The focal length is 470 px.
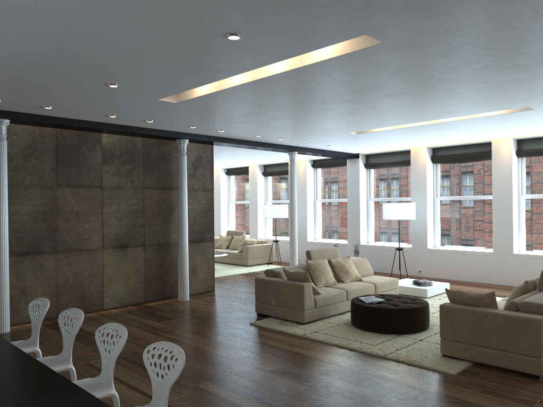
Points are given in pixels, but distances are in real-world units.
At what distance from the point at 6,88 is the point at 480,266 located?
9.12 meters

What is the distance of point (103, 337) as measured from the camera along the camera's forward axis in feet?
11.1

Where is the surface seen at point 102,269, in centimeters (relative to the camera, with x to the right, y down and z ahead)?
(-276, 107, 765)

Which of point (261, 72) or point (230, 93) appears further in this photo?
point (230, 93)

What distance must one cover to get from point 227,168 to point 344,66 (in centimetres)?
1178

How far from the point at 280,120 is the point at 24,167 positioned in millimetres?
3831

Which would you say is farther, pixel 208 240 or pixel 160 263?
pixel 208 240

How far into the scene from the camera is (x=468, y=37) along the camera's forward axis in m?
3.72

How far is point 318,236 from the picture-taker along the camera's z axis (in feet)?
44.2

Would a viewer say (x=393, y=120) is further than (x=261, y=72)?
Yes

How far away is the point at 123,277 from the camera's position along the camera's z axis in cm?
792

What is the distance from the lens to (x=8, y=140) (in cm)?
670

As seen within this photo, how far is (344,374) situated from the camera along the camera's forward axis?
4665 millimetres

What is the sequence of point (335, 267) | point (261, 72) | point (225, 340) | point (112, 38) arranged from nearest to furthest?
1. point (112, 38)
2. point (261, 72)
3. point (225, 340)
4. point (335, 267)

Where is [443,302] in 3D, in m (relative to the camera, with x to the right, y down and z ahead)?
(2.91, 1.67, 7.96)

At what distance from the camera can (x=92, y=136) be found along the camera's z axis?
7.56m

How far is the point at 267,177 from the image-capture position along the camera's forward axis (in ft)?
49.2

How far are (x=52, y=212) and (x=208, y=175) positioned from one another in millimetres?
3032

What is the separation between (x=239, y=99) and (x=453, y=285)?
6.39m

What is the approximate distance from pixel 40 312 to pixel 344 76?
12.1ft

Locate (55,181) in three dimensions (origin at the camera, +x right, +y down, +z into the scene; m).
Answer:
(-3.29, -0.33, 7.15)

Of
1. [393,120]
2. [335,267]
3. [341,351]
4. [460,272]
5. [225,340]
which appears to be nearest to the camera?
[341,351]

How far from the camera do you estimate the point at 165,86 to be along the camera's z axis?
5114mm
